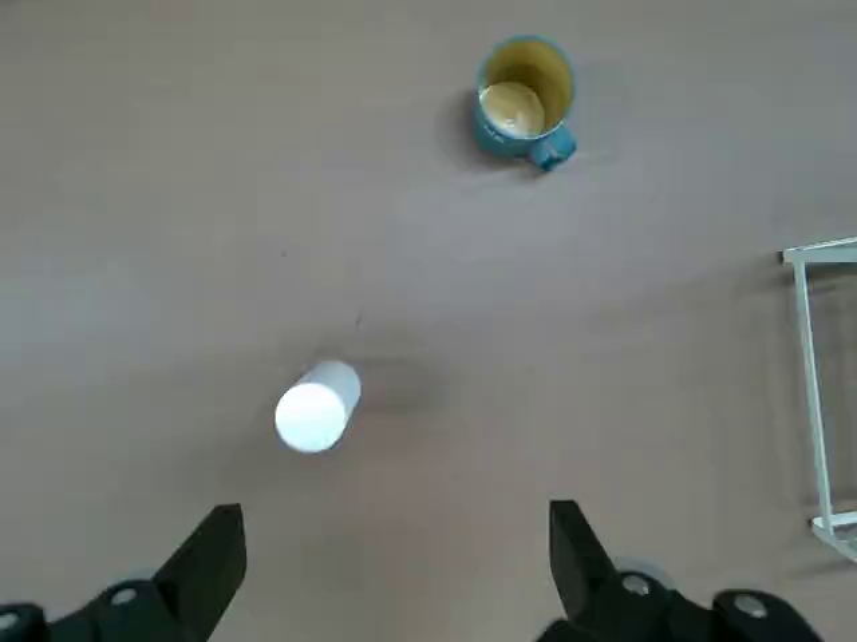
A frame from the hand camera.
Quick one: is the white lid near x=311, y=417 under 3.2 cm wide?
no

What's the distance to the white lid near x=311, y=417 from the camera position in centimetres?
42.4

